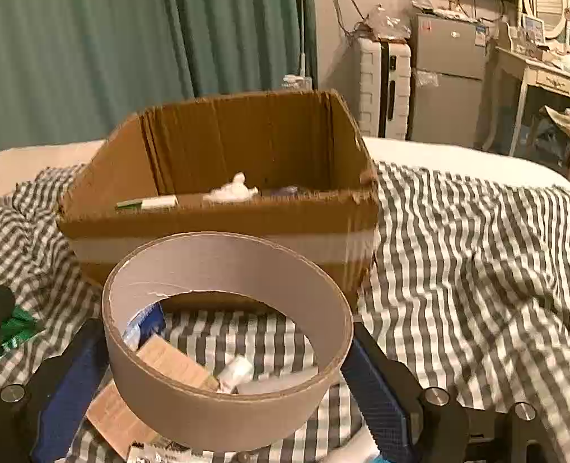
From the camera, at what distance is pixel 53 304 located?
344 mm

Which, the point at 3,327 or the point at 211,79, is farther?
the point at 211,79

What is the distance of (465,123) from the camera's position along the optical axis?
1634 mm

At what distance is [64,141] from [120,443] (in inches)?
51.05

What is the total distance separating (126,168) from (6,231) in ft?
0.712

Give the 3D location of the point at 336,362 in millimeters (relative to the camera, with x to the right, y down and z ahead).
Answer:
(16, 37, 92)

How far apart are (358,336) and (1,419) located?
0.346 feet

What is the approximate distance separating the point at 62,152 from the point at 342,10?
176.5cm

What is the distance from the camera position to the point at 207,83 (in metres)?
2.130

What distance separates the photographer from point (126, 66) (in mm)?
1530

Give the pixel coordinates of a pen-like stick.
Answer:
[148,203]

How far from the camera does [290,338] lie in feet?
1.012

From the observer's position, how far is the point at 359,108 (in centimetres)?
170.4

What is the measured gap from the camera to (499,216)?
39.5 centimetres

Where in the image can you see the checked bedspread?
[478,259]

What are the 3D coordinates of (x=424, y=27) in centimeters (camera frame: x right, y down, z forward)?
(72.3, -97.2, 137.7)

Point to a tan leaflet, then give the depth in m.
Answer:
(164, 360), 0.264 m

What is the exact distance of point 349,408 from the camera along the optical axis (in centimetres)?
26.4

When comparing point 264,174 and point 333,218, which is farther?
point 264,174

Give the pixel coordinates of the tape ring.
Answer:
[226, 343]

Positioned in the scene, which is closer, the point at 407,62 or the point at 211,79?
the point at 407,62
